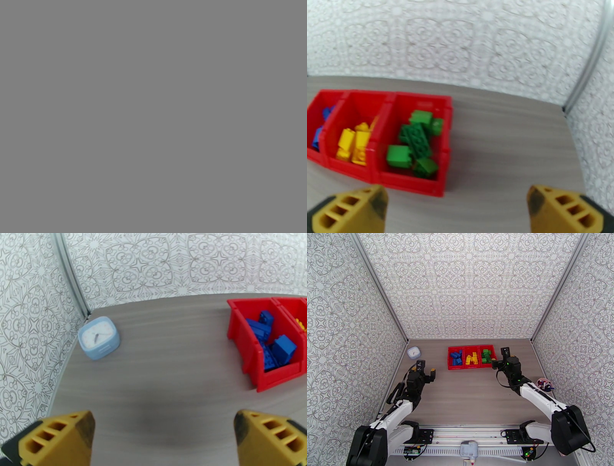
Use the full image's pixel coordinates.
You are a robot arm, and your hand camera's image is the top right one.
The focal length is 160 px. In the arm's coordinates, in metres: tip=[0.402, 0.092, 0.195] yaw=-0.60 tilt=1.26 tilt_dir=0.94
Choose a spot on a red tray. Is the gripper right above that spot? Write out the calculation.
Red tray: pixel (422, 100)
Going straight down, the gripper lands at: (453, 225)
Error right in the image ≈ -0.067 m
Error up in the image ≈ 0.212 m
Image right, in the arm's axes = (cos(yaw), sin(yaw)) = (cos(-0.60), sin(-0.60)) = (0.825, -0.565)
Image up, in the arm's axes = (-sin(yaw), cos(yaw)) = (0.565, 0.825)
Move = error right · image right + error up · image up = -0.067 · (0.825, -0.565) + 0.212 · (0.565, 0.825) = (0.065, 0.213) m
Goal = tip + move = (0.402, 0.092) + (0.065, 0.213) = (0.467, 0.305) m
Distance to move = √(0.065² + 0.213²) = 0.223 m
Lined up (within 0.02 m)? 0.223 ≥ 0.02, so no
